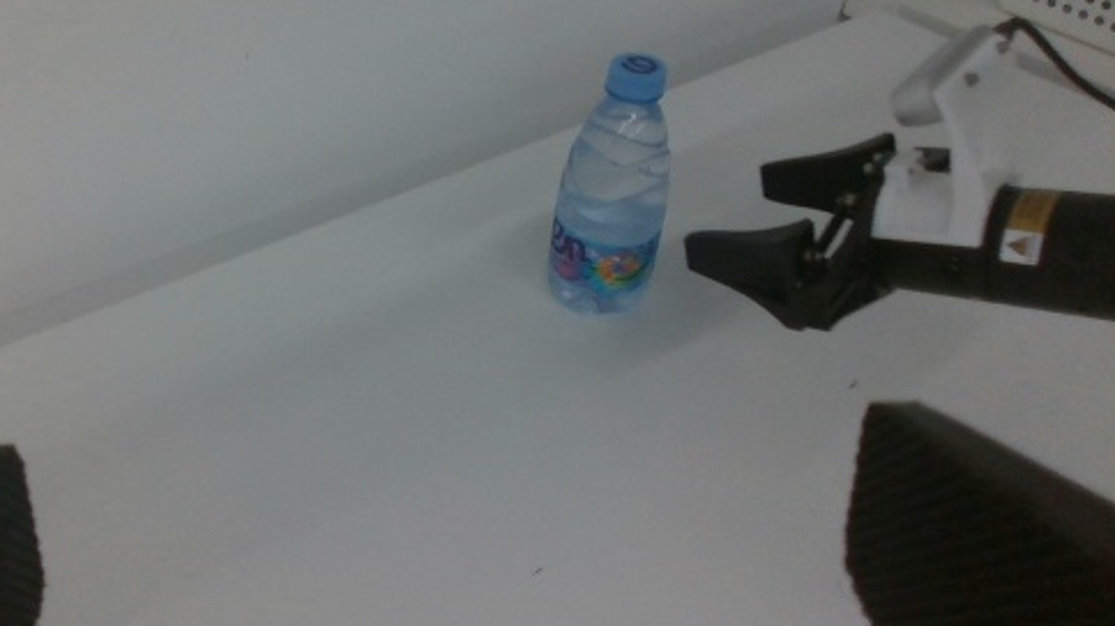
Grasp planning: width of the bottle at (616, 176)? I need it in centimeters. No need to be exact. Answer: The real-world width of the bottle at (616, 176) is close to 6 centimeters.
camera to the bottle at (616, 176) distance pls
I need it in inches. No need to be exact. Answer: The estimated depth of the bottle at (616, 176) from the camera is 23 inches.
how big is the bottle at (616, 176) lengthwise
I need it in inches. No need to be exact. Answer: Along its longest axis, the bottle at (616, 176) measures 6 inches.
